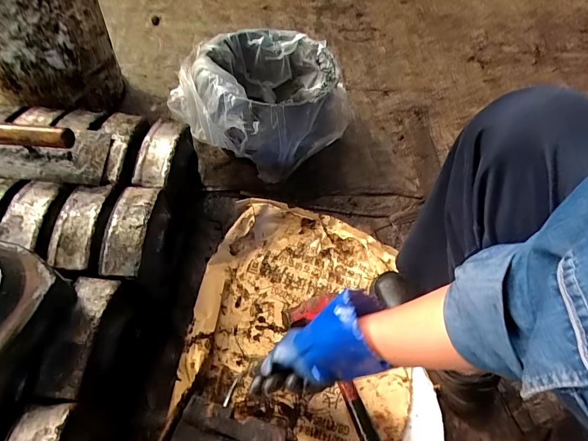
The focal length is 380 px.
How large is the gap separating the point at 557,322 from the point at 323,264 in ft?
1.80

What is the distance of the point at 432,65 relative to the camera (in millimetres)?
1038

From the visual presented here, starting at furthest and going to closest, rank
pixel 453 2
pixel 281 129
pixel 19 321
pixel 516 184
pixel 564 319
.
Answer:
pixel 453 2 > pixel 281 129 > pixel 19 321 > pixel 516 184 > pixel 564 319

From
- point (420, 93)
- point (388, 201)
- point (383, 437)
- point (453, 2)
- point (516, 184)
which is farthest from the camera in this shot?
point (453, 2)

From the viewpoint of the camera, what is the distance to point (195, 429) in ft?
1.74

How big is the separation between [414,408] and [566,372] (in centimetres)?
48.8

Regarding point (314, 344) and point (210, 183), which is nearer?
point (314, 344)

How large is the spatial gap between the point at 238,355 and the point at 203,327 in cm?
7.8

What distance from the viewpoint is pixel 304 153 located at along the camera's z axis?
32.85 inches

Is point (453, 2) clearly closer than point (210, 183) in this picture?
No

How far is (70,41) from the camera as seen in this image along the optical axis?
0.79 m

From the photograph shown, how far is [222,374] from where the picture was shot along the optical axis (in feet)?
2.08

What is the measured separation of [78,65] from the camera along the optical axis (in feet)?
2.72

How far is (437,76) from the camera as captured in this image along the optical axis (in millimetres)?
1027

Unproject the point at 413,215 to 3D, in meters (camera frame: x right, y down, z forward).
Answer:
(0.262, -0.012, 0.829)

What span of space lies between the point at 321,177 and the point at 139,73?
0.60 meters

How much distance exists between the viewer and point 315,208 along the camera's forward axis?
83.9cm

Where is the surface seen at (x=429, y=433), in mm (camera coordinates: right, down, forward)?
(220, 345, 615)

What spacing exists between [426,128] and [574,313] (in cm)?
80.6

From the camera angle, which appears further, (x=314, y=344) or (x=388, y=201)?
(x=388, y=201)

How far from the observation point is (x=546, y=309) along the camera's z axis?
0.23m

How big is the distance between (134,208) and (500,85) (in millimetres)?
981

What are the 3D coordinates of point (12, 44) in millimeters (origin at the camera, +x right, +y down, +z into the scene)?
(-539, -337, 726)
